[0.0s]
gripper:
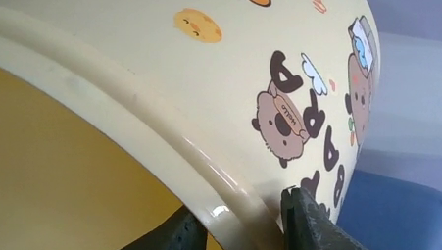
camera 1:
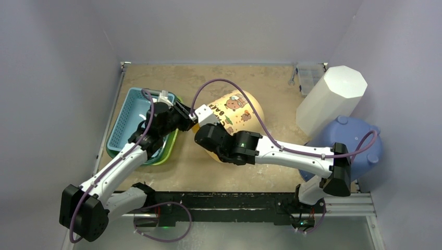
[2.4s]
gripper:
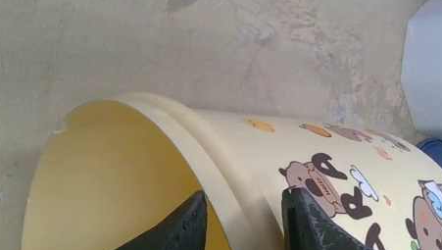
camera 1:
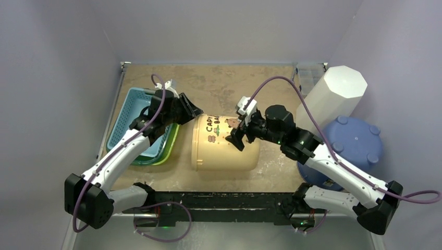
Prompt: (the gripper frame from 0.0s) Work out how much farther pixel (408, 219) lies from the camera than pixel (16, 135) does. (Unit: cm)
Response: 28.0cm

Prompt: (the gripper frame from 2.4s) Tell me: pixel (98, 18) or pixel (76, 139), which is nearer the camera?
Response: Pixel (76, 139)

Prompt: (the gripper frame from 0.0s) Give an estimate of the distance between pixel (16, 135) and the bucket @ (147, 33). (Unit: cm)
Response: 14.3cm

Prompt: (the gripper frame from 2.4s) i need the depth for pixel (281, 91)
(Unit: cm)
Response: 43.1cm

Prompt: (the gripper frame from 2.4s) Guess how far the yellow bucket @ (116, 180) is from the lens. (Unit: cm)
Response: 25.8cm

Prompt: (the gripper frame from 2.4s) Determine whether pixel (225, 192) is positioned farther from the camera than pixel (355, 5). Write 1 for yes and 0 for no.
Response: 0

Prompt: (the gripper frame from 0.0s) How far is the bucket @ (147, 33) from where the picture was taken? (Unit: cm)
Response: 13.6cm

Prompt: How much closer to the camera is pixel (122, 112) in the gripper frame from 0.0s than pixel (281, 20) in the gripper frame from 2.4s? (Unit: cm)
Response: 30.9cm

